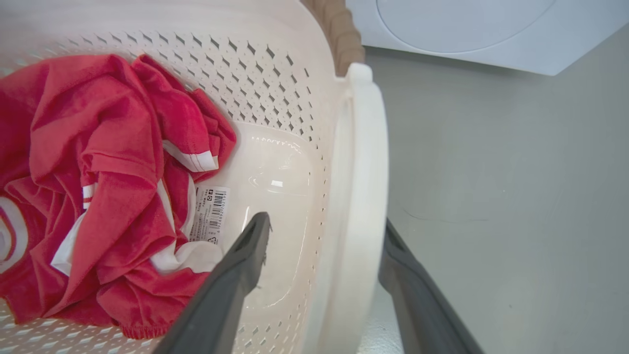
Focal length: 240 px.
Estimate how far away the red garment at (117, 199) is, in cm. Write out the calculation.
Physical size ≈ 17.7 cm
Endpoints: (117, 56), (117, 324)
Size in the image = 324 - 56 = 268 px
Distance = focal length × physical size / size in the image = 240 × 17.7 / 268 = 15.9 cm
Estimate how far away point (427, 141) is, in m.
0.21
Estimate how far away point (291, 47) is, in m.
0.13
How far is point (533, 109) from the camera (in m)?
0.20
